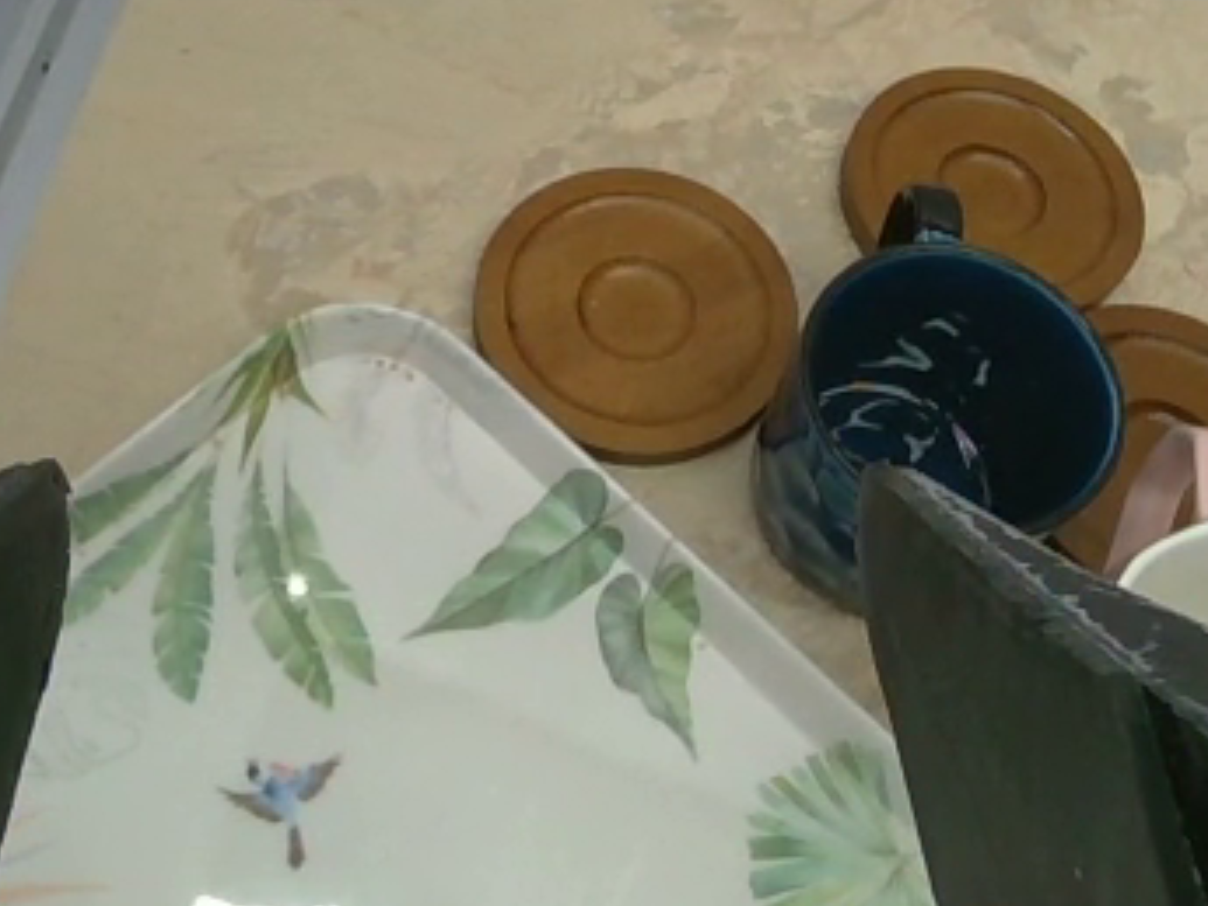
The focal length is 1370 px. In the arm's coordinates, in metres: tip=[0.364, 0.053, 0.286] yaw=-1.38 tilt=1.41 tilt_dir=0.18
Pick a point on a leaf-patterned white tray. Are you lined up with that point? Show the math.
Leaf-patterned white tray: pixel (414, 746)
Going straight down, the gripper lands at: (440, 877)
Error right in the picture ≈ -0.008 m
Error up in the picture ≈ 0.035 m
Picture right, in the arm's axes = (cos(yaw), sin(yaw)) = (cos(-1.38), sin(-1.38)) = (0.190, -0.982)
Picture up, in the arm's axes = (-sin(yaw), cos(yaw)) = (0.982, 0.190)
Move = error right × picture right + error up × picture up = -0.008 × (0.190, -0.982) + 0.035 × (0.982, 0.190) = (0.033, 0.015) m
Target = tip + move = (0.364, 0.053) + (0.033, 0.015) = (0.397, 0.068) m
Distance to move = √(0.033² + 0.015²) = 0.036 m
Lined up (within 0.02 m)? 0.036 ≥ 0.02, so no
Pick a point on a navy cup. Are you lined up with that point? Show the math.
Navy cup: pixel (950, 365)
Going straight down, the gripper lands at: (440, 877)
Error right in the picture ≈ 0.150 m
Error up in the picture ≈ 0.138 m
Picture right, in the arm's axes = (cos(yaw), sin(yaw)) = (cos(-1.38), sin(-1.38)) = (0.190, -0.982)
Picture up, in the arm's axes = (-sin(yaw), cos(yaw)) = (0.982, 0.190)
Move = error right × picture right + error up × picture up = 0.150 × (0.190, -0.982) + 0.138 × (0.982, 0.190) = (0.164, -0.121) m
Target = tip + move = (0.364, 0.053) + (0.164, -0.121) = (0.528, -0.068) m
Distance to move = √(0.164² + (-0.121)²) = 0.204 m
Lined up (within 0.02 m)? 0.204 ≥ 0.02, so no
